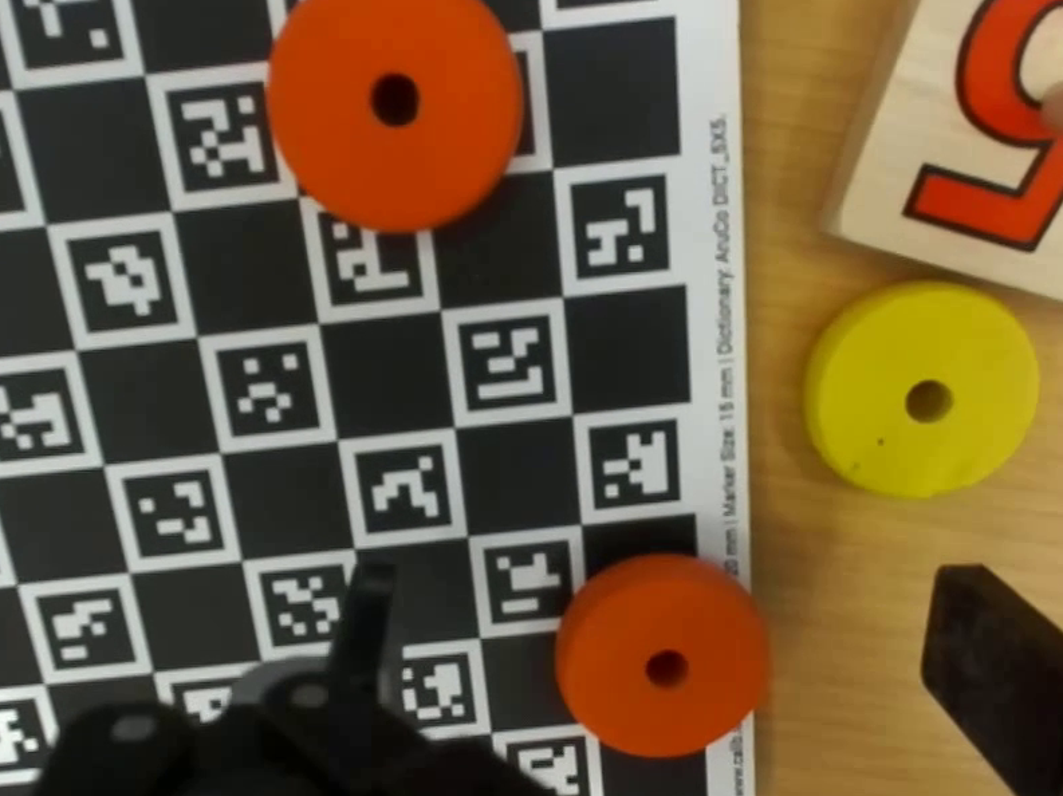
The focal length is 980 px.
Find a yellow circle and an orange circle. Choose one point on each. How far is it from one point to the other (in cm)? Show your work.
Yellow circle: at (867, 404), depth ≈ 16.2 cm
Orange circle: at (638, 709), depth ≈ 17.2 cm
Gap in the image plane ≈ 6.4 cm
Depth gap = 17.2 − 16.2 = 1.0 cm
Distance = √(gap in the image plane² + depth gap²) = √(6.4² + 1.0²) = 6.5 cm
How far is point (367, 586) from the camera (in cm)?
14.4
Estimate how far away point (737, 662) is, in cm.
16.9
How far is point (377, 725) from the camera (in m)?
0.109
